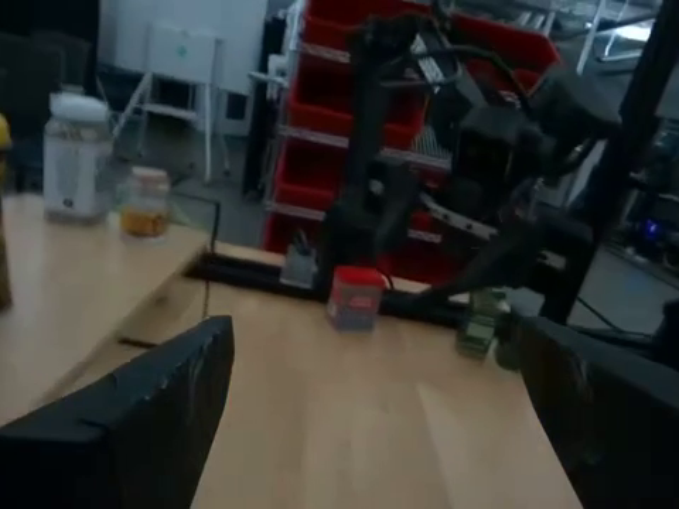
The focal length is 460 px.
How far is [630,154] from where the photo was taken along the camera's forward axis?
2.083 feet

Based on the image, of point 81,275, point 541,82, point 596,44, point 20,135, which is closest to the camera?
point 81,275

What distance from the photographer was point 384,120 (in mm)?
659

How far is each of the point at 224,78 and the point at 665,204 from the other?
5088 millimetres

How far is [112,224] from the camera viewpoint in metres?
0.428

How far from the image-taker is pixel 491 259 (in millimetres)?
320

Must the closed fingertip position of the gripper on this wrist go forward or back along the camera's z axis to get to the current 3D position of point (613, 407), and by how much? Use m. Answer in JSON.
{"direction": "back", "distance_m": 0.034}

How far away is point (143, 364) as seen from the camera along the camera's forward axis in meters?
0.078

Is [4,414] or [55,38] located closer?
[4,414]

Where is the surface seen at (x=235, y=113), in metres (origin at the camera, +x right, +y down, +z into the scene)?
(-1.135, -1.534, 4.986)

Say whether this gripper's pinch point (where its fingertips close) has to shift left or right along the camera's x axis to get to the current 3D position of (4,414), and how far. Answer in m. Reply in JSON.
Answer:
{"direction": "left", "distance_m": 0.150}

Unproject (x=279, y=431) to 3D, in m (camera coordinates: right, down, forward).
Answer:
(-0.057, 0.167, 0.429)

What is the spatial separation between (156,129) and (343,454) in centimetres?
519.0

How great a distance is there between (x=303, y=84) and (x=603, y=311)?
272.6 cm

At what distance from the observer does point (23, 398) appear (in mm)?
201

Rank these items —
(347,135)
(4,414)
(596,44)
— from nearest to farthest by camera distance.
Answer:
(4,414) → (347,135) → (596,44)

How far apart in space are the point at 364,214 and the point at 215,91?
4742mm

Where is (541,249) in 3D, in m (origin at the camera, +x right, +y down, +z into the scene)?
(0.148, -0.004, 0.335)

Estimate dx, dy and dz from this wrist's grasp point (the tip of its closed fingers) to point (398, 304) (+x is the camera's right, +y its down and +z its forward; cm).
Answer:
(8.3, 6.0, 61.7)

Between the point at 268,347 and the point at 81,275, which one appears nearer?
the point at 81,275

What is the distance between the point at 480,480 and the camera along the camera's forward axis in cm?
42.6

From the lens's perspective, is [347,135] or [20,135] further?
[20,135]

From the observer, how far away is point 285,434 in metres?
0.427

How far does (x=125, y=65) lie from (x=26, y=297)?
17.109 feet

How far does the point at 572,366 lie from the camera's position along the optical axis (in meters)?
0.085

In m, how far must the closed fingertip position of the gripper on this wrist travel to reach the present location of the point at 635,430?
0.054

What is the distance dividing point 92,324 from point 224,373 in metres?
0.205
